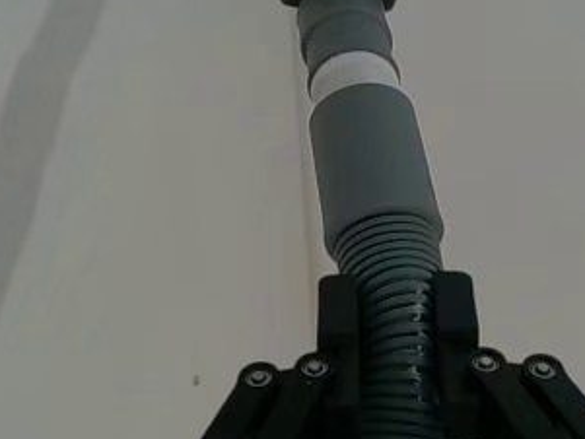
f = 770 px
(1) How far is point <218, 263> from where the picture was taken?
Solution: 45.5 centimetres.
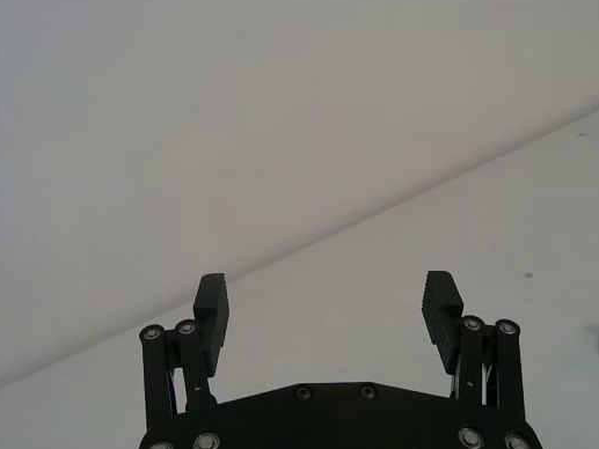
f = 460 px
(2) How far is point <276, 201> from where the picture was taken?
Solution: 45.3 centimetres.
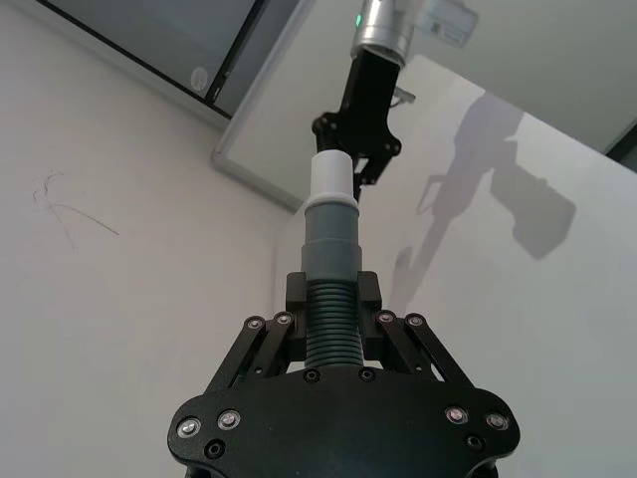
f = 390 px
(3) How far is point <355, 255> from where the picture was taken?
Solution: 17.7 centimetres.
